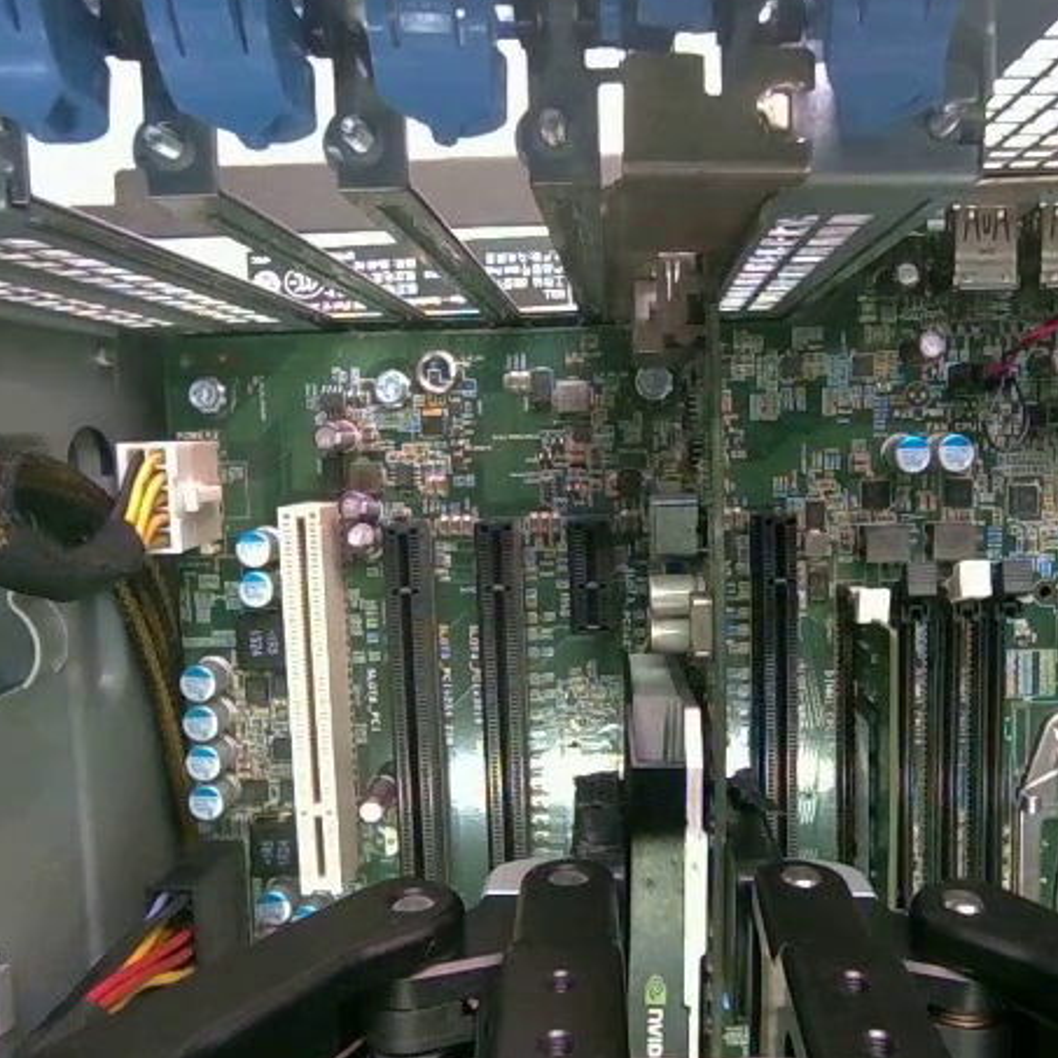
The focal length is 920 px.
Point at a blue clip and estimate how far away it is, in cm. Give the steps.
Position in the image: (232, 40)
Opposite edges: (158, 59), (298, 22)
Size in pixels = sqrt((298 - 158)^2 + (59 - 22)^2) = 145 px
Real size ≈ 1.3 cm
Depth = focal length * real size / size in pixels = 920 * 1.3 / 145 = 8.2 cm
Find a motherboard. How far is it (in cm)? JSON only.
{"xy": [489, 416], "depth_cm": 20.7}
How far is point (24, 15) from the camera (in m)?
0.082
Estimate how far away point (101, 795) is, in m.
0.191
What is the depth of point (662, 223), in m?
0.115
